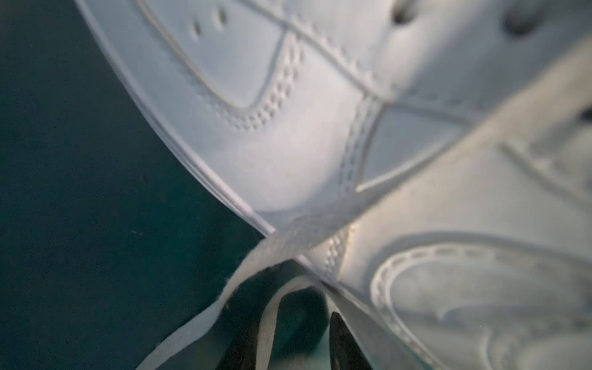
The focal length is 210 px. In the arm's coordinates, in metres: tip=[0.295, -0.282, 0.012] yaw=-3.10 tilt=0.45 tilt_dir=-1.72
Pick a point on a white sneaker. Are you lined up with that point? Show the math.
White sneaker: pixel (416, 204)
Spot straight below the gripper: (289, 322)
Gap right in the image ≈ 0.023 m
Gap up in the image ≈ 0.052 m
Image right, in the arm's axes = (cos(yaw), sin(yaw)) = (cos(-3.10), sin(-3.10)) = (-0.999, -0.042)
Image up, in the arm's axes = (-sin(yaw), cos(yaw)) = (0.042, -0.999)
Move = gap right * image right + gap up * image up = 0.023 * (-0.999, -0.042) + 0.052 * (0.042, -0.999) = (-0.021, -0.053) m
Target = tip + move = (0.295, -0.282) + (-0.021, -0.053) = (0.274, -0.335) m
Distance to move = sqrt((-0.021)^2 + (-0.053)^2) = 0.057 m
Lined up (within 0.02 m)? 0.057 >= 0.02, so no
